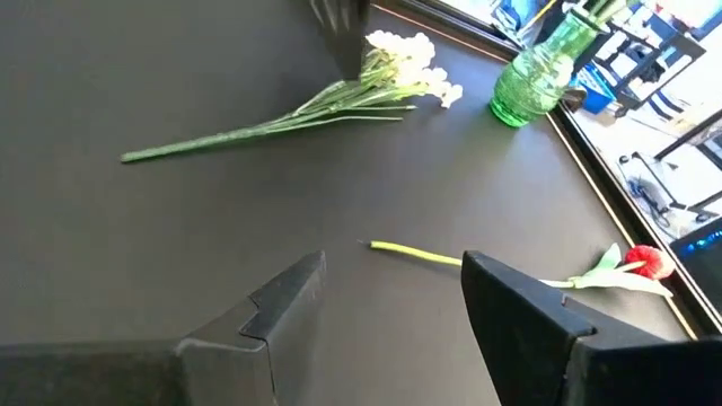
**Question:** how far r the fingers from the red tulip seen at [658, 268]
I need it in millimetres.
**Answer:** 366 mm.

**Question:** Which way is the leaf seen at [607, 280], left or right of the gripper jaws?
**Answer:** Right.

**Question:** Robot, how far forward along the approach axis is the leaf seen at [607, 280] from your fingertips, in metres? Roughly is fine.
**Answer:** 0.18 m.

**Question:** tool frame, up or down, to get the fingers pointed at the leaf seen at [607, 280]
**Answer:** Down.

